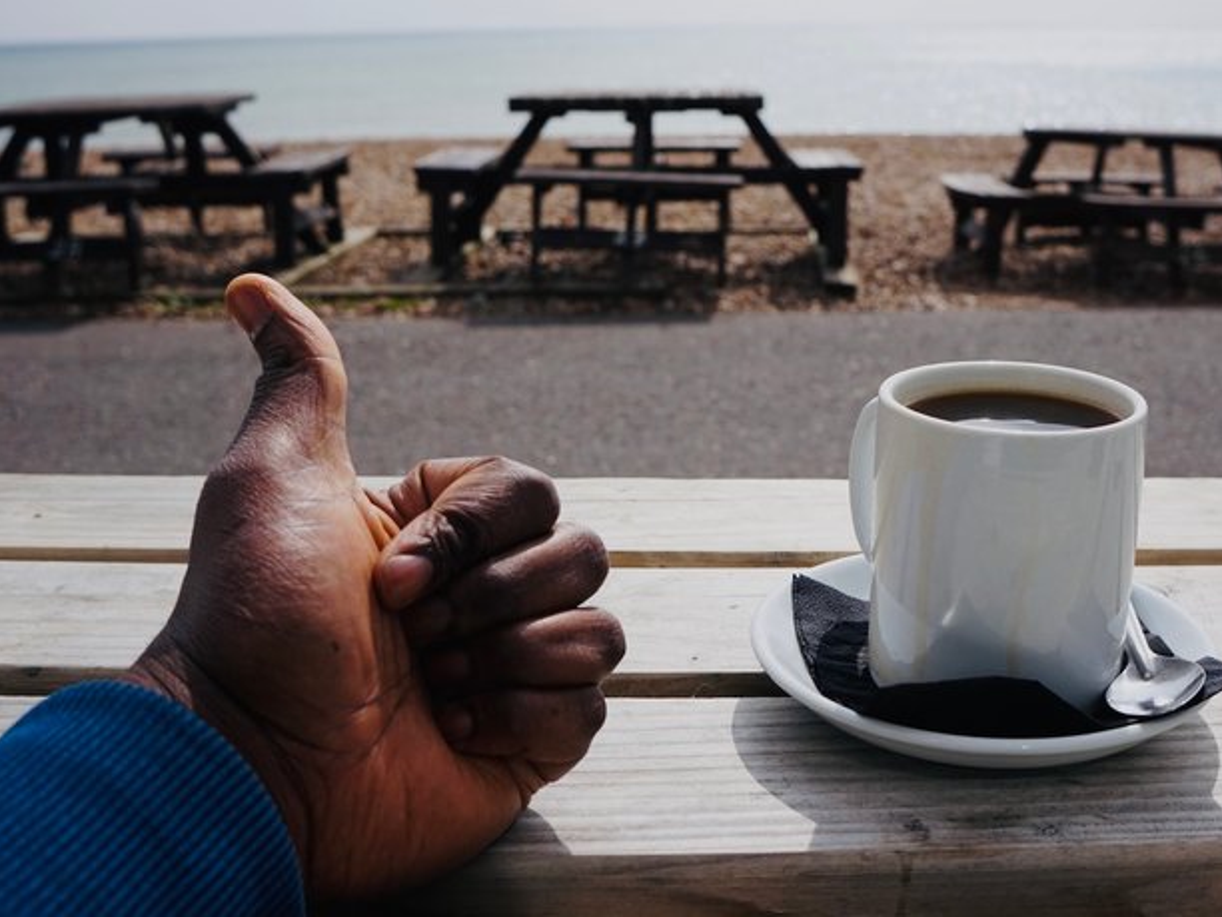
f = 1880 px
Estimate depth: the metal spoon. Give it in cm. -> 62.8
In three-dimensional space, how far apart are the white coffee cup at (x=999, y=530) and the metal spoon at (x=1151, y=678)? Give it in cm. -> 8.2
Find the depth of the spot at (x=448, y=552). Give it in cm. -> 58.6
Distance of the white saucer at (x=947, y=744) relative to the dark napkin at (x=949, y=698)? Give it in cm. -> 1.8
